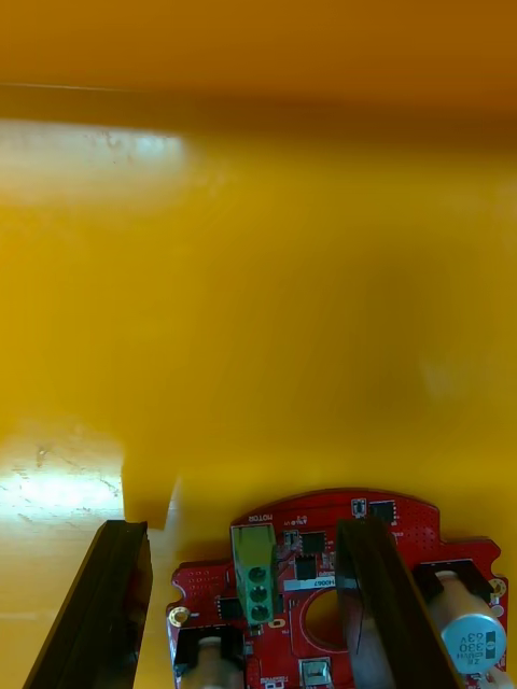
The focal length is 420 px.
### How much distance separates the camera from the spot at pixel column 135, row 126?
The camera sees the spot at pixel column 135, row 126 at a depth of 8.0 centimetres.

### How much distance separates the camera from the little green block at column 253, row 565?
The camera sees the little green block at column 253, row 565 at a depth of 9.6 centimetres.

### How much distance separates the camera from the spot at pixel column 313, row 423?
The camera sees the spot at pixel column 313, row 423 at a depth of 10.1 centimetres.

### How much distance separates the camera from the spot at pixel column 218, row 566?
The camera sees the spot at pixel column 218, row 566 at a depth of 10.9 centimetres.

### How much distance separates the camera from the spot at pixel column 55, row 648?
The camera sees the spot at pixel column 55, row 648 at a depth of 6.9 centimetres.

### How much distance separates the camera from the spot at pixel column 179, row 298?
The camera sees the spot at pixel column 179, row 298 at a depth of 9.0 centimetres.

